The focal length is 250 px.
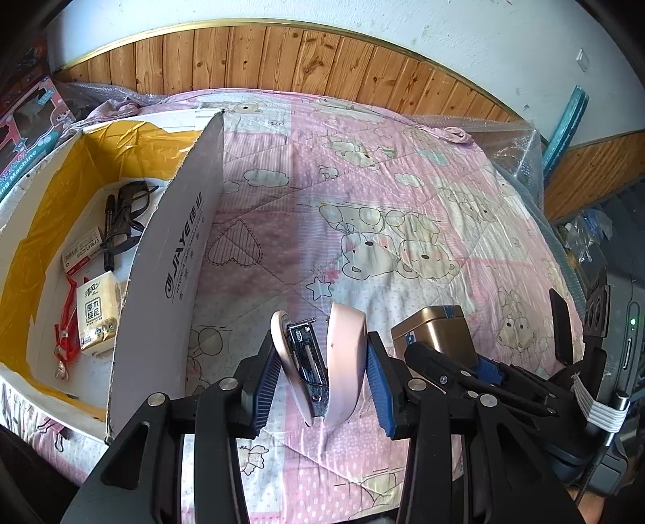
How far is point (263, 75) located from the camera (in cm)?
48.2

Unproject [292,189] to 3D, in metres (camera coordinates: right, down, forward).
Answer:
(-0.042, -0.121, 0.341)

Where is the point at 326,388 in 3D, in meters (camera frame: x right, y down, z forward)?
(0.002, 0.052, 0.103)

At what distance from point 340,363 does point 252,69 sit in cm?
69.9

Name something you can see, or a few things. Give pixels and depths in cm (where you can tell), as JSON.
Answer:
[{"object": "quilted pink bedspread", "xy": [383, 194], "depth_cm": 38.4}, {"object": "open white cardboard box", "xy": [169, 258], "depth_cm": 15.1}, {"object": "red lanyard", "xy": [67, 335]}]

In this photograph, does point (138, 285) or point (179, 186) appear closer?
point (138, 285)

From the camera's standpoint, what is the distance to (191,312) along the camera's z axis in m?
0.212

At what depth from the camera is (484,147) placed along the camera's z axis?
68.4 centimetres

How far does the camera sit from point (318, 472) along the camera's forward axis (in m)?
0.164

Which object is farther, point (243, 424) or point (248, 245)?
point (248, 245)

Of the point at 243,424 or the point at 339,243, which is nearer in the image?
the point at 243,424

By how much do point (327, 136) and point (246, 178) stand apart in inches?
8.91

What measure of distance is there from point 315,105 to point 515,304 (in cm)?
64.6

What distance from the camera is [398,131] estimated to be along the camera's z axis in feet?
1.857

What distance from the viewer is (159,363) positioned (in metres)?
0.127

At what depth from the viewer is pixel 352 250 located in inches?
11.97

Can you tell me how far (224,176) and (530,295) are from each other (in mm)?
578

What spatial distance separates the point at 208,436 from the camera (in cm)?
5.1
